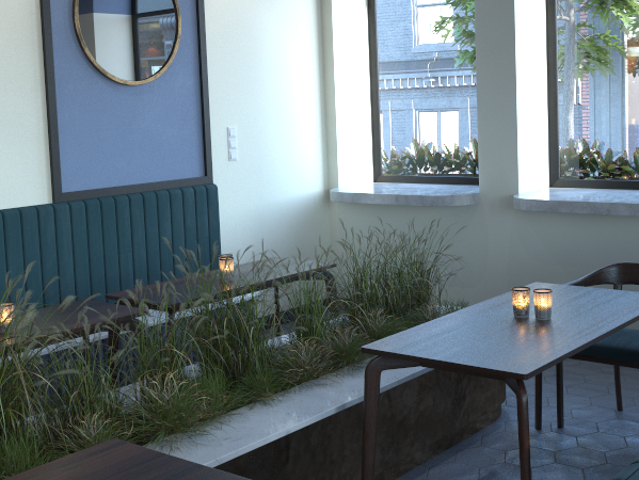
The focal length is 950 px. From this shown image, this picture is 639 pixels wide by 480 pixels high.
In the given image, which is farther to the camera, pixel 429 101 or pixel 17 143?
pixel 429 101

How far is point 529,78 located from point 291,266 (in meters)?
2.38

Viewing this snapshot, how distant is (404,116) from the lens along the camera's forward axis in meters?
7.70

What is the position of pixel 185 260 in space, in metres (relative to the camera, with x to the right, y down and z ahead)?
(-0.91, 0.14, 6.43)

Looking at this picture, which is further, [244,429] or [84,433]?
[244,429]

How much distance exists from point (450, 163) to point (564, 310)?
3.53 m

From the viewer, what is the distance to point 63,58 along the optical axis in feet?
18.6

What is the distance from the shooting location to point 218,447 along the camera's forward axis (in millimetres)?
3440

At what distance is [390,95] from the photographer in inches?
305

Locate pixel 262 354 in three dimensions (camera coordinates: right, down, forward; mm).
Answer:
(-242, 490, 4105)

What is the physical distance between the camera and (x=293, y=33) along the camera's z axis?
23.7 feet

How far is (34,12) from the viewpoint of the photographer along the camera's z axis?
18.0 ft

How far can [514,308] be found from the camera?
399 cm

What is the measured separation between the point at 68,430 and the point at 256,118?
159 inches

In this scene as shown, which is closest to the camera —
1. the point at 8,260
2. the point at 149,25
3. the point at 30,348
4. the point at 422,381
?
the point at 30,348

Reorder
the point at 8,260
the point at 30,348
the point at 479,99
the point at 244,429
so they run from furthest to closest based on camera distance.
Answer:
the point at 479,99 → the point at 8,260 → the point at 244,429 → the point at 30,348

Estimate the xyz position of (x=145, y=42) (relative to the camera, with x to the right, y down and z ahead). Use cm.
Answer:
(-113, -129, 612)

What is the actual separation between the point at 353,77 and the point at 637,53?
7.53 ft

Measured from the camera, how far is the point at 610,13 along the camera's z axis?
647cm

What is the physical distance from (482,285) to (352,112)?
72.4 inches

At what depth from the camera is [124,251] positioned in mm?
6027

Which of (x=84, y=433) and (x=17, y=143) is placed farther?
(x=17, y=143)

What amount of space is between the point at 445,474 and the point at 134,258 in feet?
8.75
